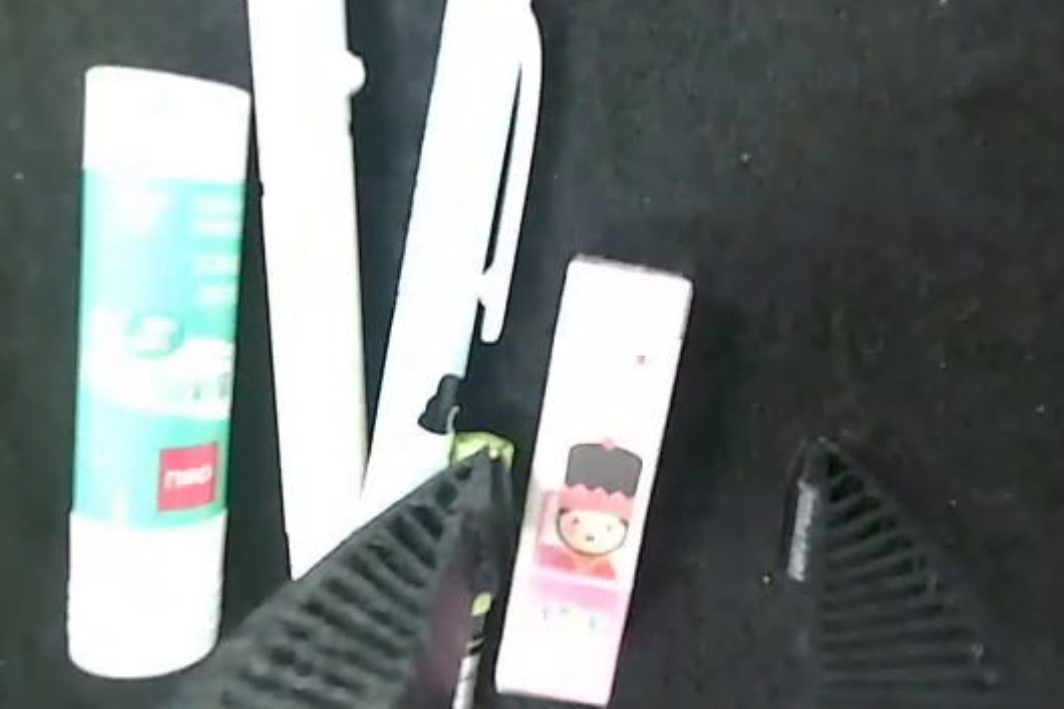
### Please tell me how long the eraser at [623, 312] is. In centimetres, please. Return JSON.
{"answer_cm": 6.0}

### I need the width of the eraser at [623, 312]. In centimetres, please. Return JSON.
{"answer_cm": 1.6}

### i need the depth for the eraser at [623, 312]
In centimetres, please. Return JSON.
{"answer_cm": 11.7}

